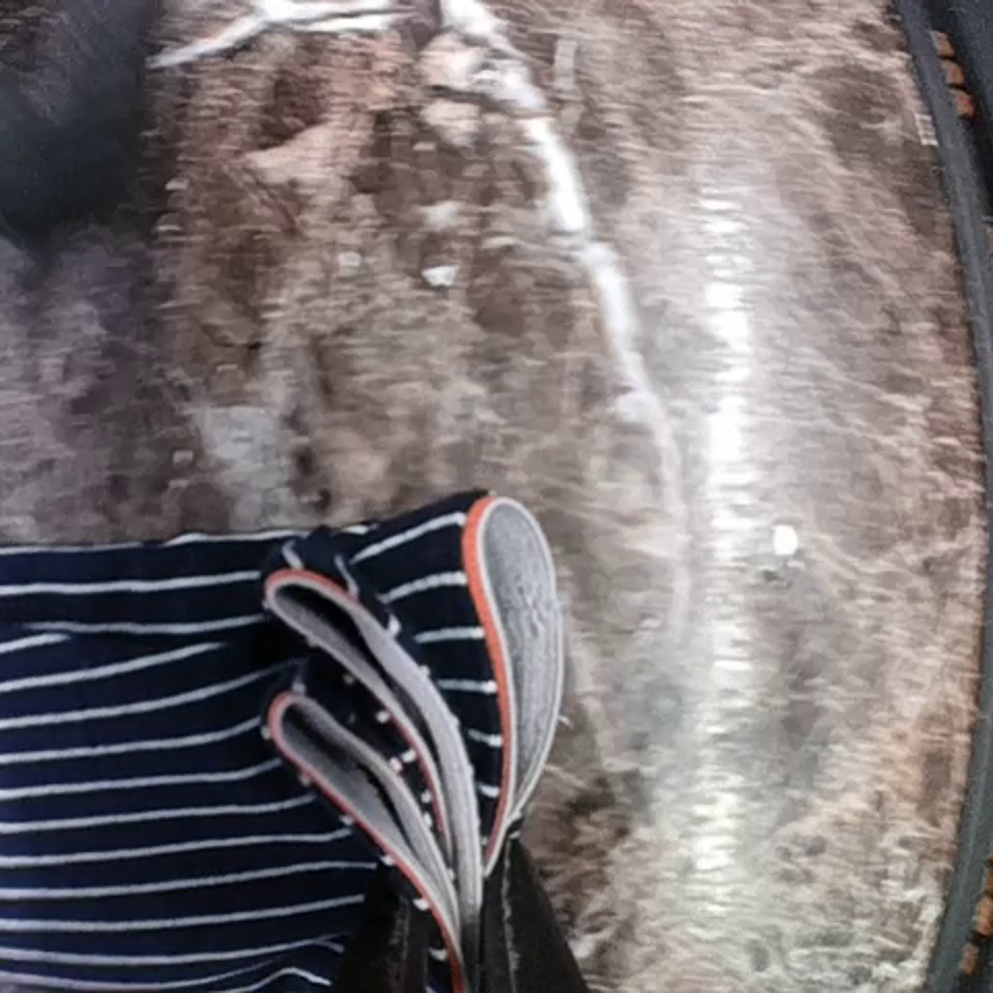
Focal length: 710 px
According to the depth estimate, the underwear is 4 inches from the camera.
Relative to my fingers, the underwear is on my left.
